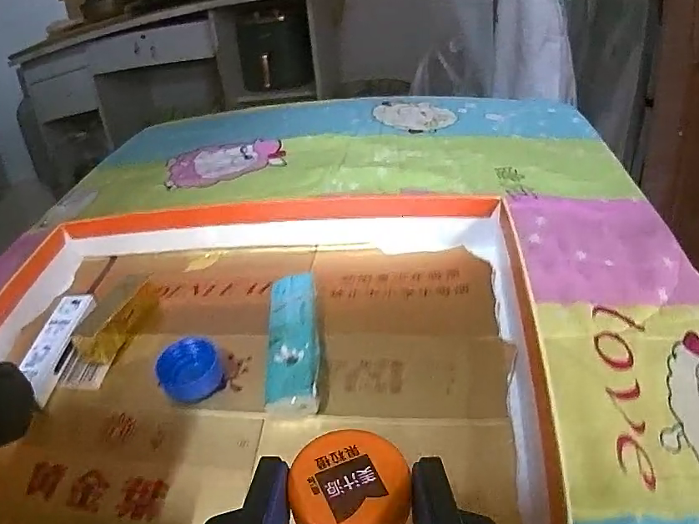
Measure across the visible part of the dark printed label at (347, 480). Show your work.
Actual size ≈ 1.3 cm
Opposite edges: (323, 495), (372, 465)
Size in the image = √((372 − 323)² + (495 − 465)²) = 57 px
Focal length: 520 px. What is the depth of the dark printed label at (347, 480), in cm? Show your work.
Distance = focal length × actual size / size in the image = 520 × 1.3 / 57 = 11.9 cm
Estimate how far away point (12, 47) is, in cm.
185.2
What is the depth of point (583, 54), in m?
1.288
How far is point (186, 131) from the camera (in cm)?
54.7
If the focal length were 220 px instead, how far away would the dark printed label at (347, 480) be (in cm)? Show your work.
Distance = focal length × actual size / size in the image = 220 × 1.3 / 57 = 5.0 cm
